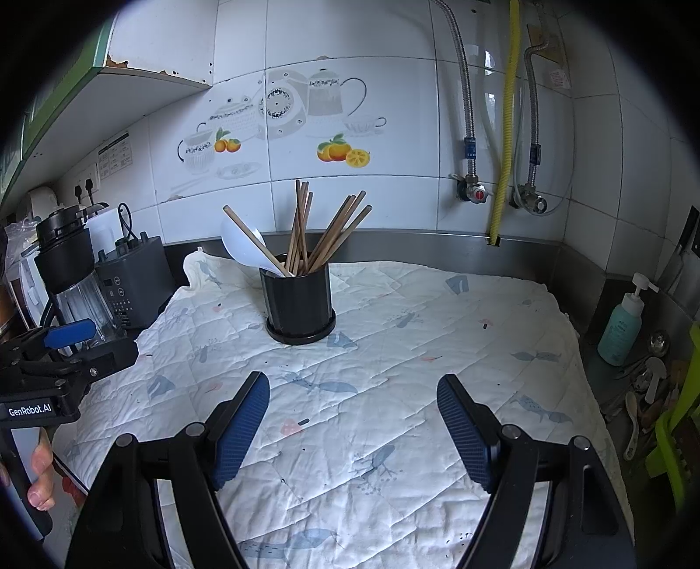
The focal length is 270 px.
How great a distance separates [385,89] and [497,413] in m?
0.536

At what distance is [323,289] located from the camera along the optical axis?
37.3 cm

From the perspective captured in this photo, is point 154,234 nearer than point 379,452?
No

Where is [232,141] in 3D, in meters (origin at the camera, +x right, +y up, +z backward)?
(-0.241, 0.326, -0.434)

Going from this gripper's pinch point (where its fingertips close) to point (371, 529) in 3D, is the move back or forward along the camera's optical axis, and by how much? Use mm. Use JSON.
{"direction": "forward", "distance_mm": 35}

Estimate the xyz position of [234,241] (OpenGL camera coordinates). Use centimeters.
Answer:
(-16.0, 8.3, -33.7)

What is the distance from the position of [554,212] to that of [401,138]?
0.369m

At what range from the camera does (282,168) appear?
46.3 cm

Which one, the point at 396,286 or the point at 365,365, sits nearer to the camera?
the point at 365,365

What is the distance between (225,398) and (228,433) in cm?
26.2

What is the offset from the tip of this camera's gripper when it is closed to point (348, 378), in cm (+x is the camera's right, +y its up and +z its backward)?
(-0.5, -5.9, -19.8)

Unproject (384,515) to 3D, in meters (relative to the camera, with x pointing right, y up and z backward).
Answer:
(0.028, -0.182, -0.175)

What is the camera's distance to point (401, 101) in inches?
15.00

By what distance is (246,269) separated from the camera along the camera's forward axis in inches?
21.16

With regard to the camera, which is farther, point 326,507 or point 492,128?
point 492,128

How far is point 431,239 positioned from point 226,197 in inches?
16.90

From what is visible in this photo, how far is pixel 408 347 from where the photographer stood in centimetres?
37.4

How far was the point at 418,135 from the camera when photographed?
41.3cm

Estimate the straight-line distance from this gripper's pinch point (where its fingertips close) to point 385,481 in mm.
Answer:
151

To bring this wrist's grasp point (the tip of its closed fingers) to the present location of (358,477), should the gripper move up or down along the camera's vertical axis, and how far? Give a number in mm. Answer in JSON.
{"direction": "down", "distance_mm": 125}

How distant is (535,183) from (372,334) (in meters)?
0.456

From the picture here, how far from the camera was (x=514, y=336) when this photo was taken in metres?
0.369

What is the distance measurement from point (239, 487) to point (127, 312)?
1.418 feet

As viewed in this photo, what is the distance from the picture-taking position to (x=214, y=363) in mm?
349

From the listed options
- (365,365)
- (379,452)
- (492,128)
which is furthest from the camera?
(492,128)

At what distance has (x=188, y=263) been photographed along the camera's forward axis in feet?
1.664

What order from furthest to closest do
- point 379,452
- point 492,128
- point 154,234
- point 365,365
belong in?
point 154,234 > point 492,128 > point 365,365 > point 379,452
